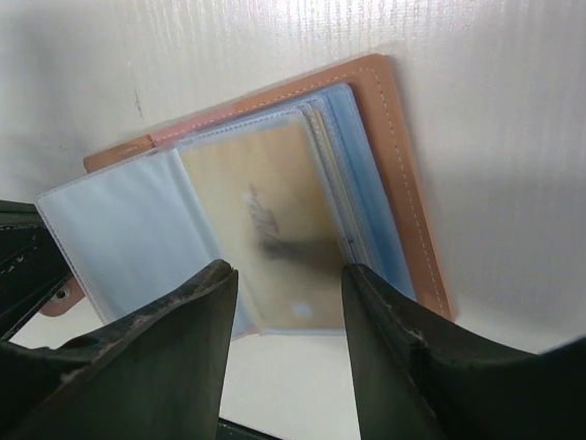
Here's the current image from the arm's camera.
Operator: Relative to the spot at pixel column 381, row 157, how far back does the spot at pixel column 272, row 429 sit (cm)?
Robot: around 9.8 centimeters
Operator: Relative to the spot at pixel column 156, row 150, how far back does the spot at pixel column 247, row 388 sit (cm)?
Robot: around 6.9 centimeters
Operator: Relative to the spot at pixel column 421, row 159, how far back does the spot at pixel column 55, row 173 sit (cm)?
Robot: around 7.7 centimeters
